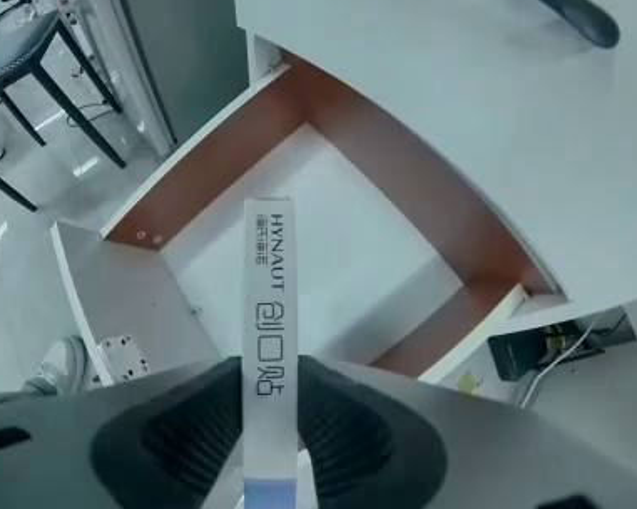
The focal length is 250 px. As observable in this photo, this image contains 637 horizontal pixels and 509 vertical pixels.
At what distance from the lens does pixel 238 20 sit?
0.148 meters

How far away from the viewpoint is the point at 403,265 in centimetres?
28.0

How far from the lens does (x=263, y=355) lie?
9.9 cm

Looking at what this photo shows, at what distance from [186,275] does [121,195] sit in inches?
19.13

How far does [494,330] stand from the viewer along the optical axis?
0.562 feet

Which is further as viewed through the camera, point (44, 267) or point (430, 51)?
point (44, 267)

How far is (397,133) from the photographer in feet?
0.617

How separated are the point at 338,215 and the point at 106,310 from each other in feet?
0.855

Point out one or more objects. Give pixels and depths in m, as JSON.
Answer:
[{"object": "small box", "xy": [271, 300], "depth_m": 0.103}, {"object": "open drawer", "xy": [380, 257], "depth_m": 0.284}]

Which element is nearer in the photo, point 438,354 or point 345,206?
point 438,354

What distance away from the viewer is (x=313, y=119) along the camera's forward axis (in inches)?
11.41

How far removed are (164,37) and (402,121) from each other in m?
0.546

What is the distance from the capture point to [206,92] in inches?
20.77

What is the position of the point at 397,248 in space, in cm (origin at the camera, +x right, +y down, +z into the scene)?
(8.9, -0.6, 28.3)

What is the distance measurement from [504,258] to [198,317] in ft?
1.079

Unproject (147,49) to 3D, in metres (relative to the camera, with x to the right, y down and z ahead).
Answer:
(-0.325, -0.415, 0.335)

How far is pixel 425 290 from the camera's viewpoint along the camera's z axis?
274mm

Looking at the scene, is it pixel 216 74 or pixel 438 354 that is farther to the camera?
pixel 216 74
